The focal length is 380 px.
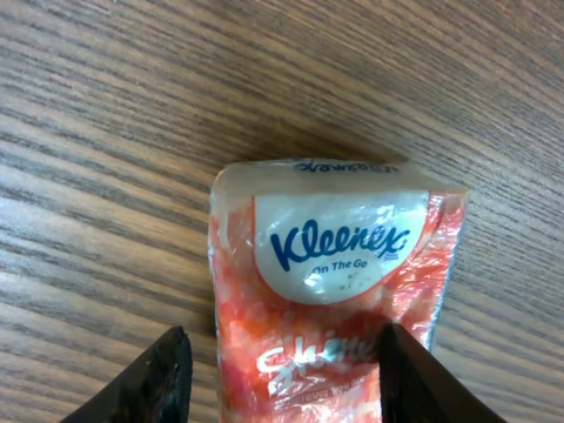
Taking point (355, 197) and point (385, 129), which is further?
point (385, 129)

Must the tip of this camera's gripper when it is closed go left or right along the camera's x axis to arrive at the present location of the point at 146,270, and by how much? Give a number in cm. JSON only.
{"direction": "left", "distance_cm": 3.6}

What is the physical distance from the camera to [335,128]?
9.5 cm

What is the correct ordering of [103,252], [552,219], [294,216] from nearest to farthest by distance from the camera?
1. [294,216]
2. [103,252]
3. [552,219]

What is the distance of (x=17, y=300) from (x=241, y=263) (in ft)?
0.206

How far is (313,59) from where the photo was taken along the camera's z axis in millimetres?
89

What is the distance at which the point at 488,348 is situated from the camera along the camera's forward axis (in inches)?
5.33

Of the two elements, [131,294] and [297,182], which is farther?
[131,294]

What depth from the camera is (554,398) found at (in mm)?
154

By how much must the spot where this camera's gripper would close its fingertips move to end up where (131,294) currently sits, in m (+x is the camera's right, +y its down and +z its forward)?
(-0.040, -0.012, 0.006)

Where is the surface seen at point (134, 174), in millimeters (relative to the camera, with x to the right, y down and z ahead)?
(-35, -9, 90)

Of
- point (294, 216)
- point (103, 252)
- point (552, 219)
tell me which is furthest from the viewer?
point (552, 219)

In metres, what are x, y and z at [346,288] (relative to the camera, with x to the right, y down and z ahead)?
(0.014, 0.016, 0.082)

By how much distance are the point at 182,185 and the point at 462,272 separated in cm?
9.0

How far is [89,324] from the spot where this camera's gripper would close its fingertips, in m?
0.052

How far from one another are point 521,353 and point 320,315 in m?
0.104

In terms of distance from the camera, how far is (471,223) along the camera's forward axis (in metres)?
0.114

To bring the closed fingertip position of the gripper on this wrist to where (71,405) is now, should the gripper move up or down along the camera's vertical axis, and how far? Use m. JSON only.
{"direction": "down", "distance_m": 0.023}

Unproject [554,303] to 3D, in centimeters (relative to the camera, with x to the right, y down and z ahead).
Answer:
(9.7, 3.3, 13.4)

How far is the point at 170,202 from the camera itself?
0.310 ft

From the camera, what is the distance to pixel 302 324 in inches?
3.25

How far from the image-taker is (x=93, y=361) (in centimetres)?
10.6

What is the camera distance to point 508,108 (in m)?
0.103

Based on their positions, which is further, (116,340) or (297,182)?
(116,340)

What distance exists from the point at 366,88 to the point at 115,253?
0.075 meters

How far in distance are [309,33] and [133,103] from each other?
0.140 feet
